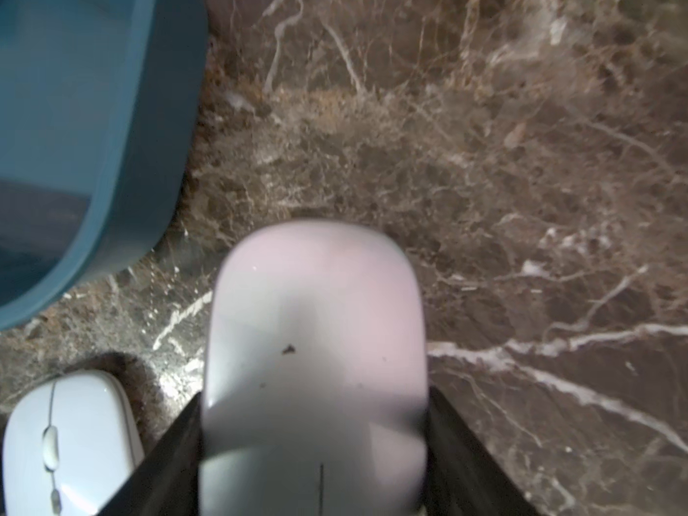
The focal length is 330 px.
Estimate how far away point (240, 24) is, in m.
0.159
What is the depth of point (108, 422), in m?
0.138
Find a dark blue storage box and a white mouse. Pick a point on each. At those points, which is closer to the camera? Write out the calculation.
Dark blue storage box: at (14, 157), depth ≈ 16.3 cm
White mouse: at (73, 451), depth ≈ 13.5 cm
Comparison: 13.5 < 16.3
Closer: white mouse
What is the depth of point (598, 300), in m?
0.144
